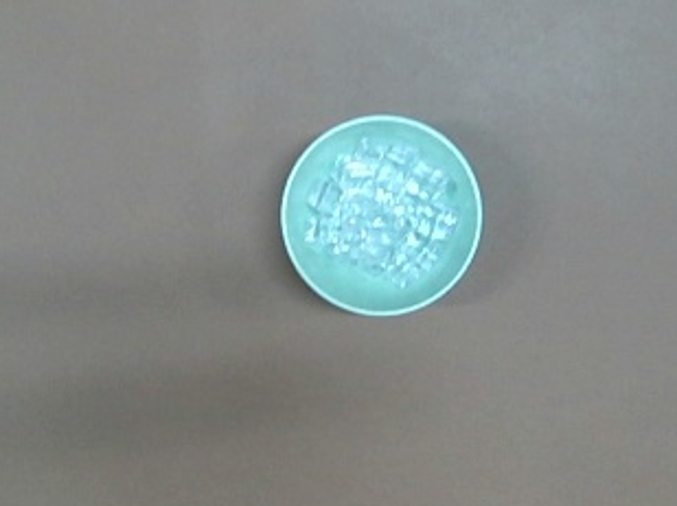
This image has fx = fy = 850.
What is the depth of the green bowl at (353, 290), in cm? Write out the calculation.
Physical span ~ 13.6 cm
Edges: (281, 215), (480, 215)
Span in the image = 480 - 281 = 199 px
Distance from the camera = focal length * physical span / span in the image = 850 * 13.6 / 199 = 58.1 cm
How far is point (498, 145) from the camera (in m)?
0.616
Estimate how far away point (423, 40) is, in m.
0.606
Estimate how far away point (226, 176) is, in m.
0.616
